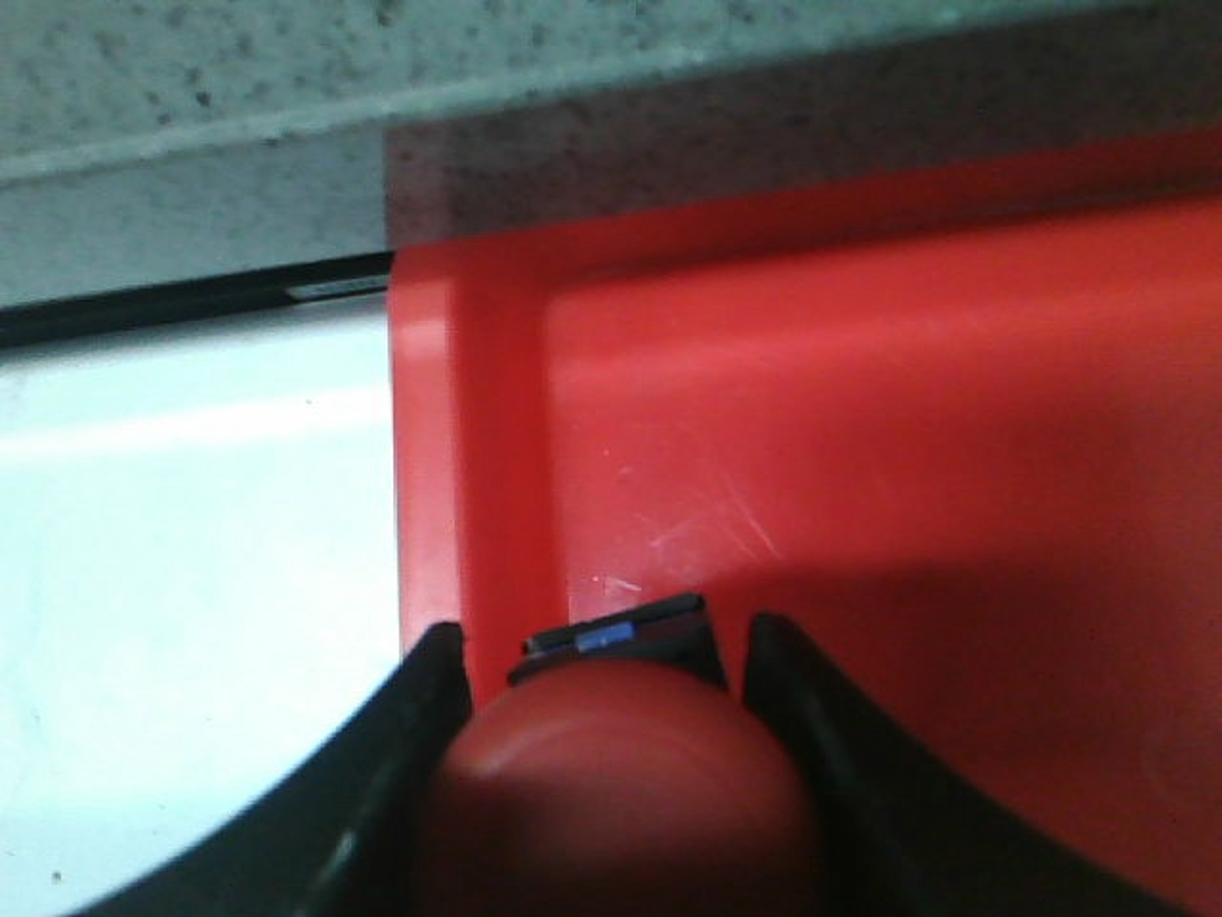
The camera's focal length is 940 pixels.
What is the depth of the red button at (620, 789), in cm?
8.2
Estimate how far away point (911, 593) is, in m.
0.186
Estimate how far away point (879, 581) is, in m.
0.187
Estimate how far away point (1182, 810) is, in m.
0.173
